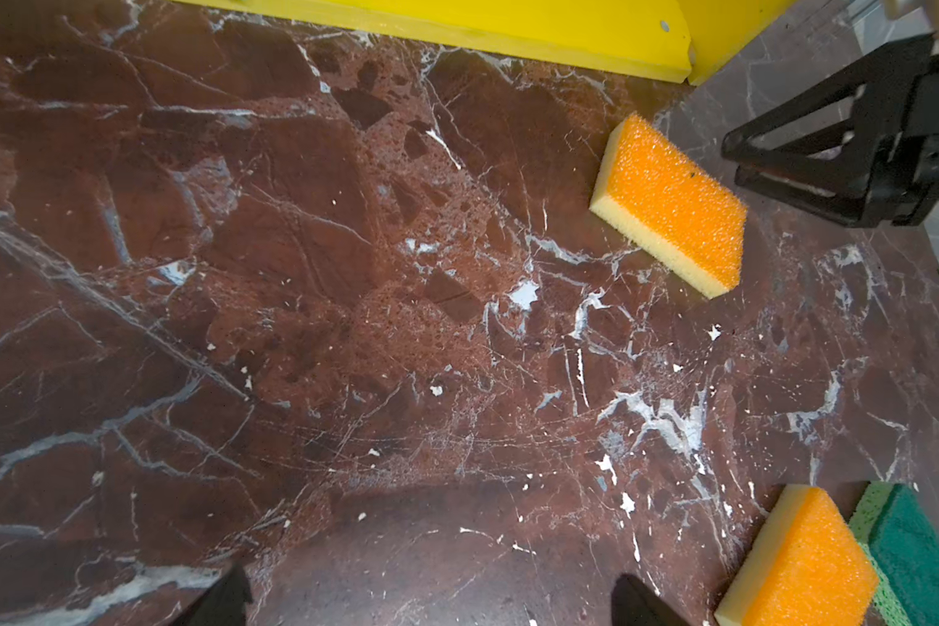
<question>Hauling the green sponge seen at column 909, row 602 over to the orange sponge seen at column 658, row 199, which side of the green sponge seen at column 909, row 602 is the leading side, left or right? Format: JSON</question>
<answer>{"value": "left"}</answer>
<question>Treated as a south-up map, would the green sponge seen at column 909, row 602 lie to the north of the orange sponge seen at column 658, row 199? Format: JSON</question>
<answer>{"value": "yes"}</answer>
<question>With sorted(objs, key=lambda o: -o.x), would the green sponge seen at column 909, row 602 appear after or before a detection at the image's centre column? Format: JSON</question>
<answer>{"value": "before"}</answer>
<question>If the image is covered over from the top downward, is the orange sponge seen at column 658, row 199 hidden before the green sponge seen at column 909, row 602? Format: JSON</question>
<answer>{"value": "yes"}</answer>
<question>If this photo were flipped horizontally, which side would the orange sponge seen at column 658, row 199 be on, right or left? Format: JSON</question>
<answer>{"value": "left"}</answer>
